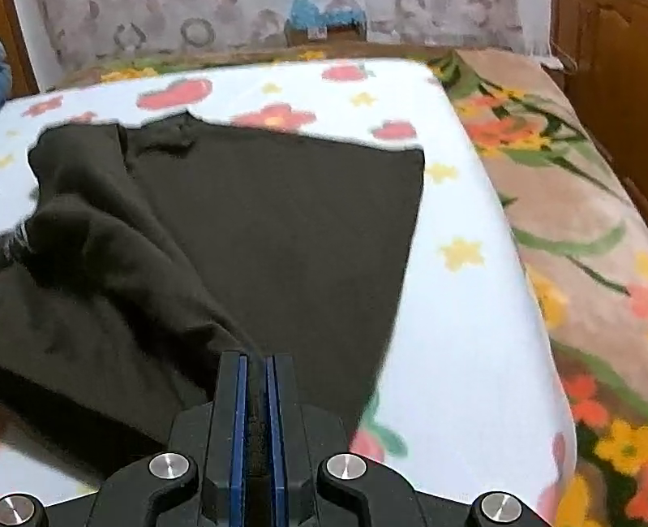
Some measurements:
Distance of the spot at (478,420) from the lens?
The spot at (478,420) sits 7.6 inches from the camera.
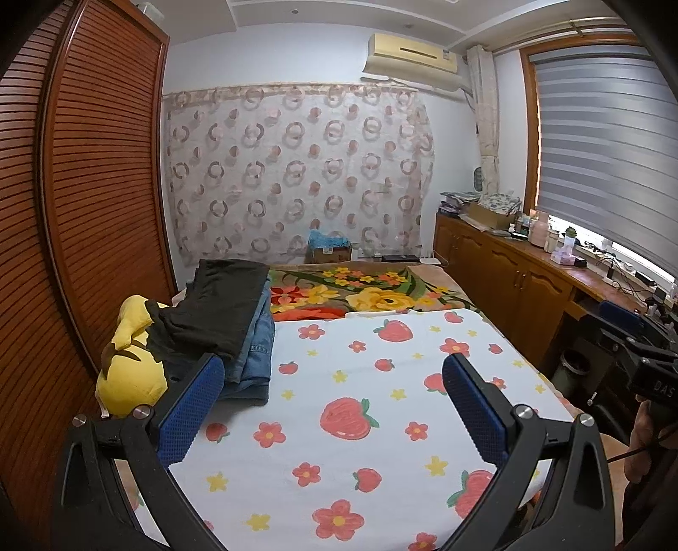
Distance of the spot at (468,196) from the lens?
The spot at (468,196) sits 78.2 inches from the camera.
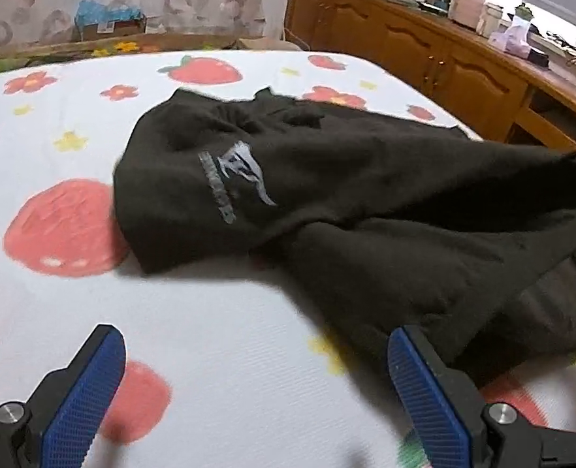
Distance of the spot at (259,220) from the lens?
The spot at (259,220) sits 7.0 inches from the camera.
